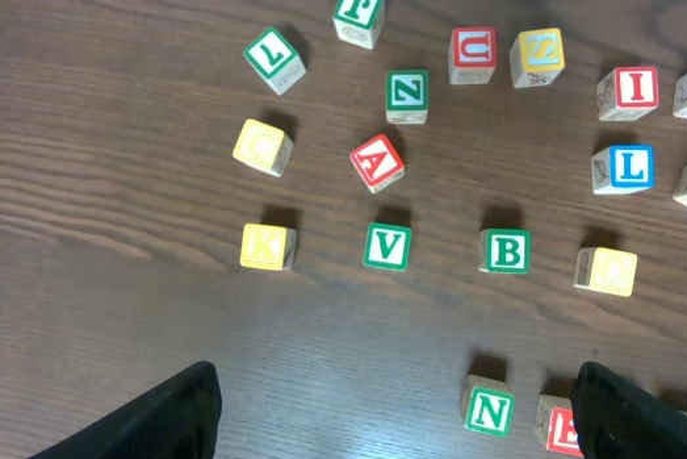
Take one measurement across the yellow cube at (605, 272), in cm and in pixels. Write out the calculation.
True span ~ 3.0 cm
Edge pixels: (602, 291), (609, 248)
Apparent span = sqrt((609 - 602)**2 + (291 - 248)**2) = 44 px
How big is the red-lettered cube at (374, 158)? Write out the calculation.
True span ~ 3.3 cm
Edge pixels: (365, 143), (391, 183)
Apparent span = sqrt((391 - 365)**2 + (183 - 143)**2) = 48 px
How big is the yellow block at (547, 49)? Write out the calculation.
True span ~ 3.0 cm
Edge pixels: (520, 53), (562, 48)
Apparent span = sqrt((562 - 520)**2 + (53 - 48)**2) = 42 px
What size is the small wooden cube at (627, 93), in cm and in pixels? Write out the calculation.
True span ~ 3.7 cm
Edge pixels: (626, 67), (629, 119)
Apparent span = sqrt((629 - 626)**2 + (119 - 67)**2) = 52 px
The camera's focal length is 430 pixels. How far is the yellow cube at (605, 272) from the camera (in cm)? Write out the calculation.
Distance = focal length * true span / apparent span = 430 * 3.0 / 44 = 29.3 cm
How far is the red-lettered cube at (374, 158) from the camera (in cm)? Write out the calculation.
Distance = focal length * true span / apparent span = 430 * 3.3 / 48 = 29.6 cm
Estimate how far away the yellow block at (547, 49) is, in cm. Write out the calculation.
Distance = focal length * true span / apparent span = 430 * 3.0 / 42 = 30.7 cm
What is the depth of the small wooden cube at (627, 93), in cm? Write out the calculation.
Distance = focal length * true span / apparent span = 430 * 3.7 / 52 = 30.6 cm
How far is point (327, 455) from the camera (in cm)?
32.0
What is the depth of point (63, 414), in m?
0.325
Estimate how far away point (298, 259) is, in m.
0.328
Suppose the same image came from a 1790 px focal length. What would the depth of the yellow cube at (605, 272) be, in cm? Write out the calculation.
Distance = focal length * true span / apparent span = 1790 * 3.0 / 44 = 122.0 cm
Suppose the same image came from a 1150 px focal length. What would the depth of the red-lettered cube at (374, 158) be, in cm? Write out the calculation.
Distance = focal length * true span / apparent span = 1150 * 3.3 / 48 = 79.1 cm
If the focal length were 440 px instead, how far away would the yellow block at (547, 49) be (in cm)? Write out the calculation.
Distance = focal length * true span / apparent span = 440 * 3.0 / 42 = 31.4 cm
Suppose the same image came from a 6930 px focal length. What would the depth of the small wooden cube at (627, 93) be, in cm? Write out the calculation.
Distance = focal length * true span / apparent span = 6930 * 3.7 / 52 = 493.1 cm
